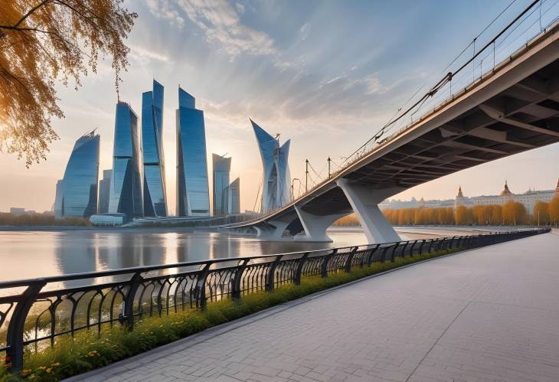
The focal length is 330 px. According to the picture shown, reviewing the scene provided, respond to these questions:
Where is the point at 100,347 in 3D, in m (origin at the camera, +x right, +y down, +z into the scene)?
(-2.32, 2.04, 4.26)

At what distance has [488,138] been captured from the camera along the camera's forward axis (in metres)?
18.7

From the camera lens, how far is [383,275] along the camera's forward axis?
12.3 metres

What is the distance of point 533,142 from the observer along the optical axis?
20.1 metres

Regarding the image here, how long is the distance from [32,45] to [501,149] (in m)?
25.2

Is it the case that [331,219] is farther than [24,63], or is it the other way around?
[331,219]

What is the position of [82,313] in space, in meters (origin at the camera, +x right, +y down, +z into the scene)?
(-6.20, 3.85, 10.33)

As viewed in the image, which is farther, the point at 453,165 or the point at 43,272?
the point at 453,165

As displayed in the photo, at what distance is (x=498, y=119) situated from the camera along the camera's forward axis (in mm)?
15836

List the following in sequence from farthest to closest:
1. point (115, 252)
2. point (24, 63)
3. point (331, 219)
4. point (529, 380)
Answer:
point (331, 219) → point (115, 252) → point (24, 63) → point (529, 380)

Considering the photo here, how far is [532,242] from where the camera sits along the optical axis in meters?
33.3

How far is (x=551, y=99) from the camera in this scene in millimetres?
13594

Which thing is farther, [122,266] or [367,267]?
[122,266]

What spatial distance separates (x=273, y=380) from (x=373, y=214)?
2895cm

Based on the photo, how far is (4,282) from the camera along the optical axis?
3451 mm

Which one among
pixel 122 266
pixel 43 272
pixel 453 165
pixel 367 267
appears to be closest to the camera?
pixel 367 267

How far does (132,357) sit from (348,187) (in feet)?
93.8

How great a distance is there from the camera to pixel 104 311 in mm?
10859

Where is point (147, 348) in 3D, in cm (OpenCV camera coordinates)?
(-190, 227, 472)

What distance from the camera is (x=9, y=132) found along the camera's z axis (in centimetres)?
608

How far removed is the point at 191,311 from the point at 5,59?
5568mm

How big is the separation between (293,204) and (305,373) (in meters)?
42.8

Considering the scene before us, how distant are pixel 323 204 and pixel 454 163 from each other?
20.1 meters
